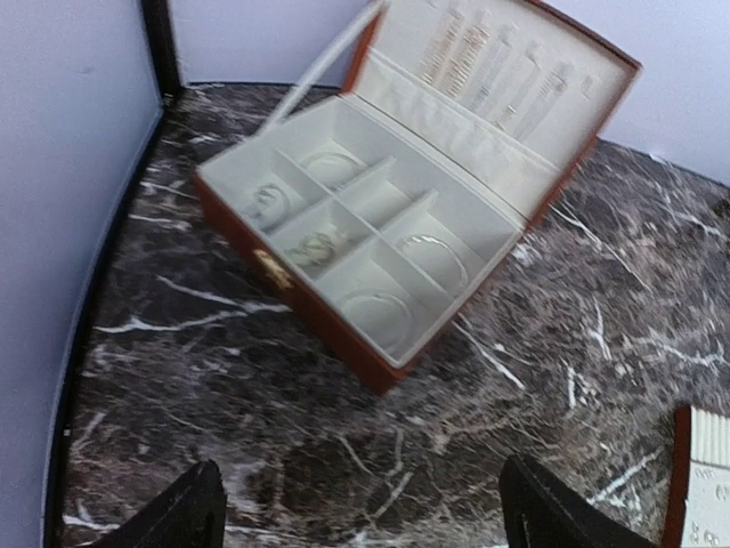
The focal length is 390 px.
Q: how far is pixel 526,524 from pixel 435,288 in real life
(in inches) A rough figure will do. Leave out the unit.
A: 9
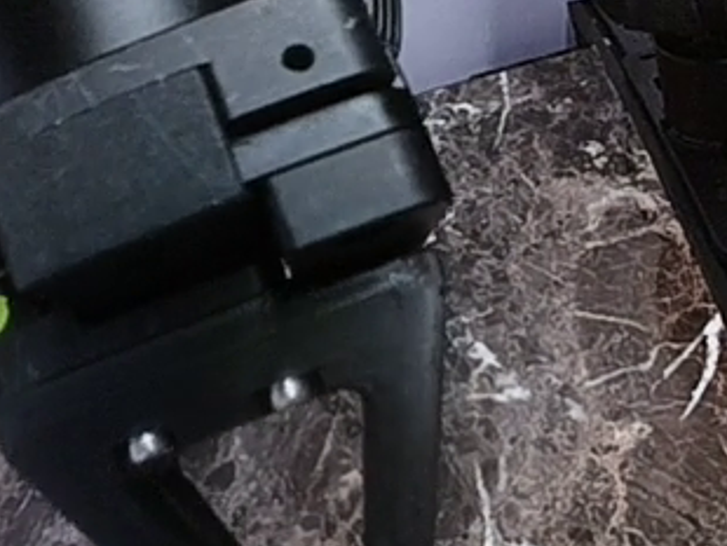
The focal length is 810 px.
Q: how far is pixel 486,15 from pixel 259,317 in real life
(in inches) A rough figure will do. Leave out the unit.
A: 22
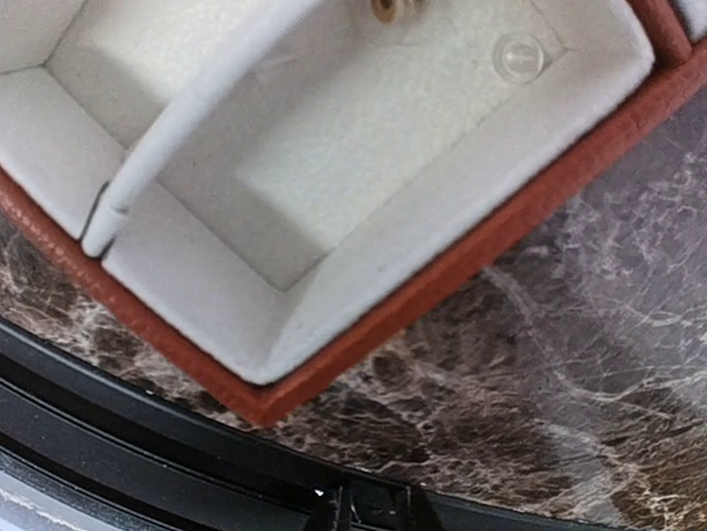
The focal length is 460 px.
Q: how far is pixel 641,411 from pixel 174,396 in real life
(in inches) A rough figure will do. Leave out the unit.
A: 4
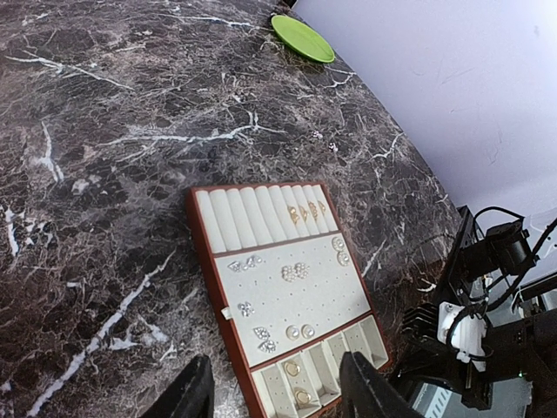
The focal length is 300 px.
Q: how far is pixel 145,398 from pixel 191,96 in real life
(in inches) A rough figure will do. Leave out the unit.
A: 12
